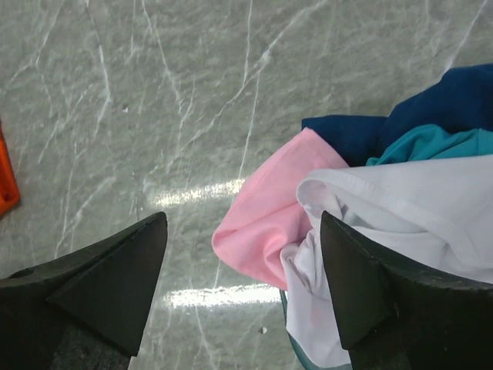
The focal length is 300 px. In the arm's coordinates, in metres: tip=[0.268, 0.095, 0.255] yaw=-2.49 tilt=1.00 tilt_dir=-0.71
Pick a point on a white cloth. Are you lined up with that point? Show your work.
White cloth: at (427, 210)
Going straight down, the gripper lands at: (294, 216)
Error right in the picture ~ 0.105 m
Error up in the picture ~ 0.006 m
Picture right, in the arm's axes = (cos(yaw), sin(yaw)) = (cos(-2.49), sin(-2.49)) = (-0.795, -0.606)
Picture up, in the arm's axes = (-sin(yaw), cos(yaw)) = (0.606, -0.795)
Move = error right * picture right + error up * picture up = 0.105 * (-0.795, -0.606) + 0.006 * (0.606, -0.795) = (-0.080, -0.068) m
Target = tip + move = (0.268, 0.095) + (-0.080, -0.068) = (0.188, 0.027) m
Distance to move = sqrt((-0.080)**2 + (-0.068)**2) = 0.105 m
Lined up (within 0.02 m)? 0.105 >= 0.02, so no
